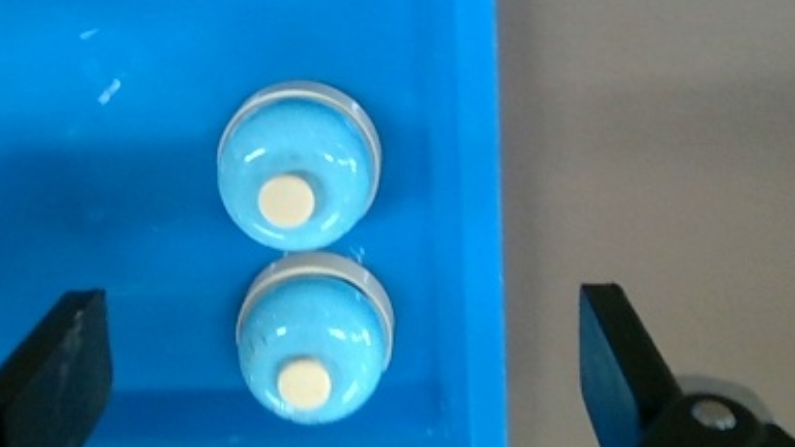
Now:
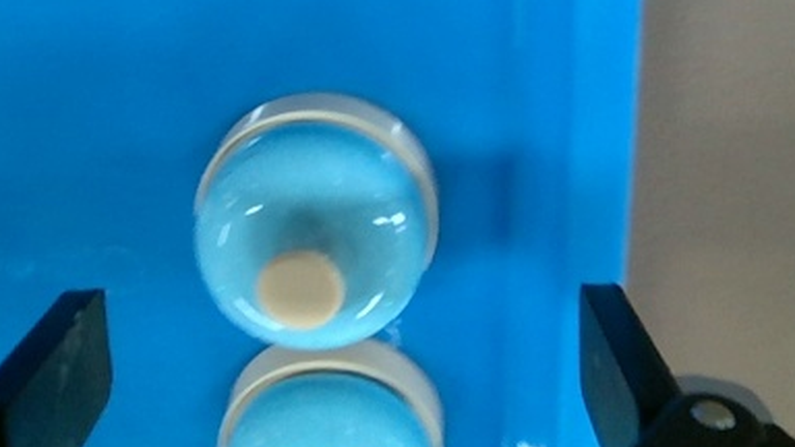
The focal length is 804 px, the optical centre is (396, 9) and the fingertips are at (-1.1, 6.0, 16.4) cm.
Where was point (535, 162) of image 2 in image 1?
[440, 129]
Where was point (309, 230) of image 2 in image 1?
[292, 165]
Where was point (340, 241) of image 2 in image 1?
[313, 172]
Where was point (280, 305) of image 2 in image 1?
[273, 212]
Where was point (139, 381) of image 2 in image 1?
[179, 293]
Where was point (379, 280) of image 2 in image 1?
[339, 202]
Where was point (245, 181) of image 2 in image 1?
[251, 134]
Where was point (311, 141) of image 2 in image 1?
[295, 109]
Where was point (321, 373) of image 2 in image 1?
[306, 276]
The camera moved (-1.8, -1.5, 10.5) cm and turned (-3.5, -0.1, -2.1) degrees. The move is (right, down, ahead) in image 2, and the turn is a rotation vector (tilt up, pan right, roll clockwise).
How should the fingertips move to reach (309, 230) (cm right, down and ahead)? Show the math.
Same point in image 1: (292, 165)
Lens distortion: small
With the camera's turn undone = (292, 165) rotated by (3.5, 0.1, 2.1) degrees = (290, 111)
Disparity in y = 111 - 230 = -119 px
Pixels from centre = 111 - 9 = 102 px
Depth = (focal length · move down - pixels from centre · move ahead) / disparity = (804 · (-1.5) - 102 · 10.5) / (-119) = (-1206 - 1071) / (-119) = -2277 / (-119) = 19.1 cm
Right of the camera = (x - centre x) · depth / focal length = (309 - 396) · 19.1 / 804 = -2.1 cm
Down from the camera = (y - centre y) · depth / focal length = (230 - 9) · 19.1 / 804 = 5.3 cm
From the fingertips = (right, down, depth) - fingertips = (-2.1, 5.3, 19.1) - (-1.1, 6.0, 16.4) = (-1.0, -0.7, 2.7) cm
Would the fingertips close on that exact spot? no
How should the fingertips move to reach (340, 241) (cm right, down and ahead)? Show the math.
Same point in image 1: (313, 172)
Lens distortion: small
With the camera's turn undone = (313, 172) rotated by (3.5, 0.1, 2.1) degrees = (310, 118)
Disparity in y = 118 - 241 = -123 px
Pixels from centre = 118 - 9 = 109 px
Depth = (focal length · move down - pixels from centre · move ahead) / disparity = (804 · (-1.5) - 109 · 10.5) / (-123) = (-1206 - 1144.5) / (-123) = -2350.5 / (-123) = 19.1 cm
Right of the camera = (x - centre x) · depth / focal length = (340 - 396) · 19.1 / 804 = -1.3 cm
Down from the camera = (y - centre y) · depth / focal length = (241 - 9) · 19.1 / 804 = 5.5 cm
From the fingertips = (right, down, depth) - fingertips = (-1.3, 5.5, 19.1) - (-1.1, 6.0, 16.4) = (-0.2, -0.5, 2.7) cm
Would the fingertips close on that exact spot? no
